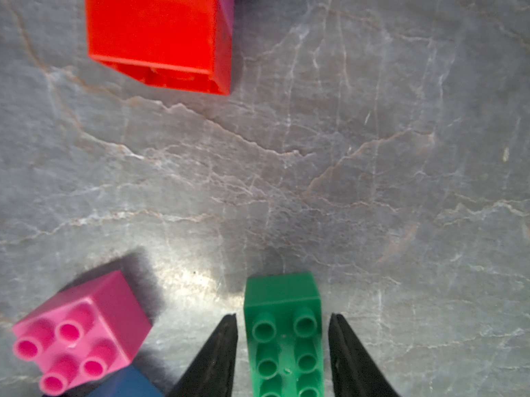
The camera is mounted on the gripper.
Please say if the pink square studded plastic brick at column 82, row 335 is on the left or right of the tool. For the pink square studded plastic brick at column 82, row 335, it's left.
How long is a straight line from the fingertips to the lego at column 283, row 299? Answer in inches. Roughly 0.6 inches.
